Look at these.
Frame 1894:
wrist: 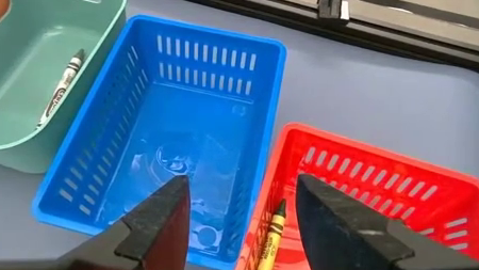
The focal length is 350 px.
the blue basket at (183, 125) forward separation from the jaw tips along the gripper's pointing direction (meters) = 0.154
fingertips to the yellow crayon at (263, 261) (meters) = 0.116
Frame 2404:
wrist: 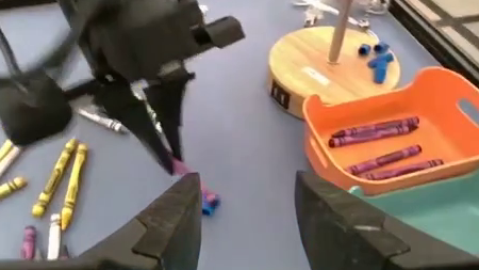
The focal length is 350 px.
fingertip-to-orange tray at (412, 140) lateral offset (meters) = right by 0.183
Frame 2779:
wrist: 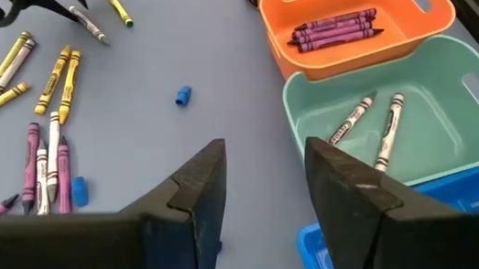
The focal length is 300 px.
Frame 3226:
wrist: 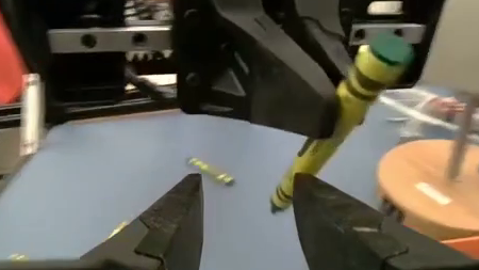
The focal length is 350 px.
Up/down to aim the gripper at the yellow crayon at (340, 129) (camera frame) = up
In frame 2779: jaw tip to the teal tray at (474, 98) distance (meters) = 0.219
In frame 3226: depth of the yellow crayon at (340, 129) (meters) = 0.088
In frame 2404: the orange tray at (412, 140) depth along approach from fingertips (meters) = 0.218
